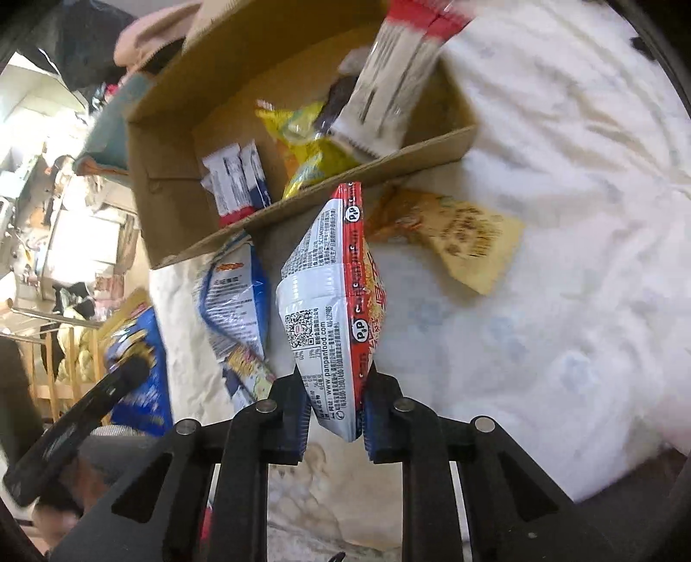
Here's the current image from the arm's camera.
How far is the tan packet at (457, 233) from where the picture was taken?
149 mm.

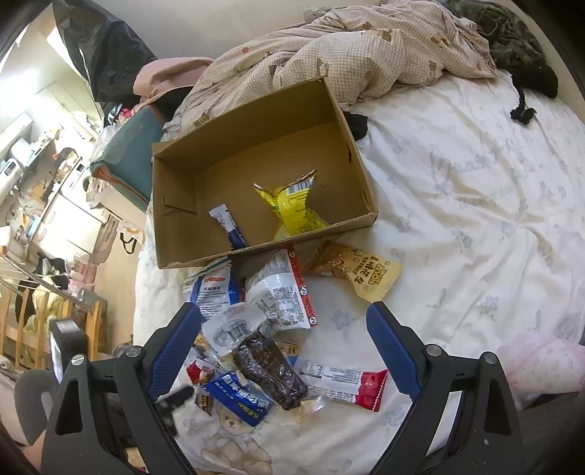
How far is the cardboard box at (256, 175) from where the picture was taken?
343 mm.

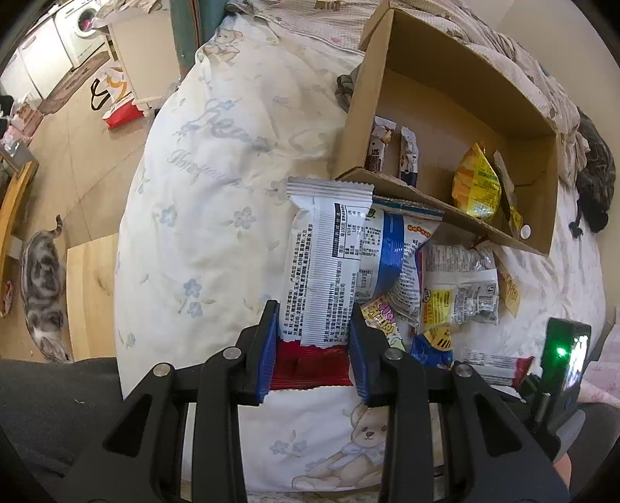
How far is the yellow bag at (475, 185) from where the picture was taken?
216 mm.

